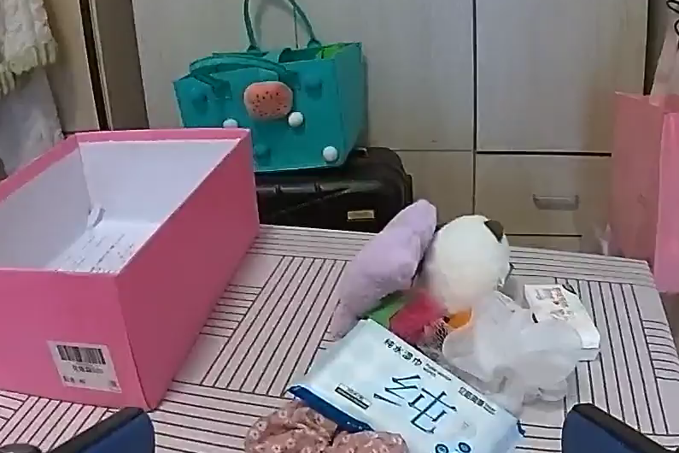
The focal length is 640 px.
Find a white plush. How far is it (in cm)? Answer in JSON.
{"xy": [470, 257], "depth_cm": 47.3}
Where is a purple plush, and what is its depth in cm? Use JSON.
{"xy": [389, 266], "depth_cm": 43.1}
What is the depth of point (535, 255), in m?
0.60
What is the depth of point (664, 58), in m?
0.88
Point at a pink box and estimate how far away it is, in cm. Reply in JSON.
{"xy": [90, 308], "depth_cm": 37.2}
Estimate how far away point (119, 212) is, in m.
0.67
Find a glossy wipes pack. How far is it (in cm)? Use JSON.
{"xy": [414, 402], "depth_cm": 36.0}
